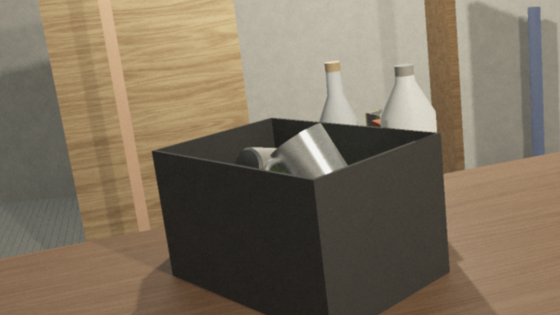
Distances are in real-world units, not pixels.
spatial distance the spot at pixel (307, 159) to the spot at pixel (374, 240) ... 16cm
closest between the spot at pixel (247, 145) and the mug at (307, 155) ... the mug at (307, 155)
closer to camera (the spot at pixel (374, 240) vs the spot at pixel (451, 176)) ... the spot at pixel (374, 240)
